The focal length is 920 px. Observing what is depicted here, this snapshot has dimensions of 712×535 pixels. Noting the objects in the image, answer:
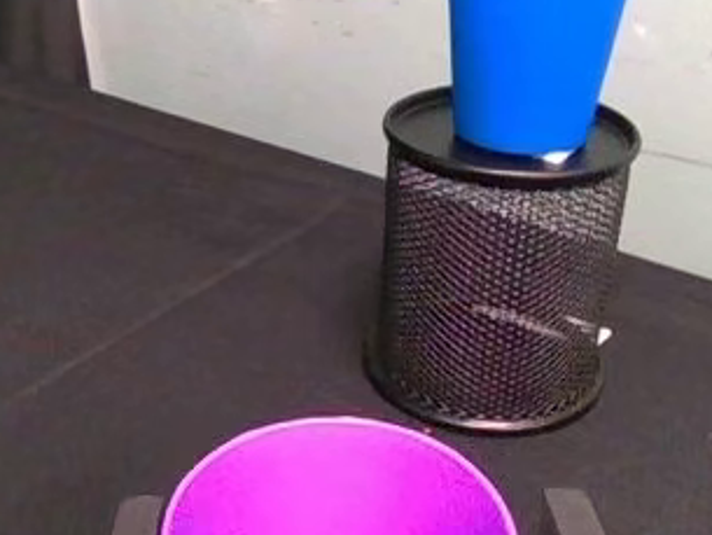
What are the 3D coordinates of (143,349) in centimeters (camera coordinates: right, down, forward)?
(-8.4, 3.2, 35.8)

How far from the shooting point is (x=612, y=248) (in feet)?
1.038

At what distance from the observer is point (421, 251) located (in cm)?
30.4

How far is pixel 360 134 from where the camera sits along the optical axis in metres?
0.878

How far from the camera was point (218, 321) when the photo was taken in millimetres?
378

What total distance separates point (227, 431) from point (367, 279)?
4.83 inches

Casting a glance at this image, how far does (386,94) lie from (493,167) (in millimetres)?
573

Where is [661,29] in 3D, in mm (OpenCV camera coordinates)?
(219, -172, 669)

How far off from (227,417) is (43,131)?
1.031 ft

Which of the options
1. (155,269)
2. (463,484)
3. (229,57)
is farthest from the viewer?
(229,57)

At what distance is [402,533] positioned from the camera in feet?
0.652

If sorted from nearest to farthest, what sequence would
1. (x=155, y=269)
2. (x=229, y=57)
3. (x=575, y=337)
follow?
(x=575, y=337), (x=155, y=269), (x=229, y=57)

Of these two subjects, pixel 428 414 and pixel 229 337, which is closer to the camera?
pixel 428 414

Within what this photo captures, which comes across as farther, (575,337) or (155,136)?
(155,136)

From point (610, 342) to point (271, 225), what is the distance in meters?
0.174

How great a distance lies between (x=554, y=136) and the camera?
29.4cm

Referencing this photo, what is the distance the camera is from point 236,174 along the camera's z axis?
51.8 centimetres

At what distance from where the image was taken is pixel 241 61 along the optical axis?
0.935m

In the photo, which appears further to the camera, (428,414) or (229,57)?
(229,57)

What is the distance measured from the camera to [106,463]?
29.9 cm

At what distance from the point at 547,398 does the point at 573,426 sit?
0.016 metres

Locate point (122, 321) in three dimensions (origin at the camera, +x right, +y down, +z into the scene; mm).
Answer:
(-96, 22, 375)

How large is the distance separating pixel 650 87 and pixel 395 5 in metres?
0.231
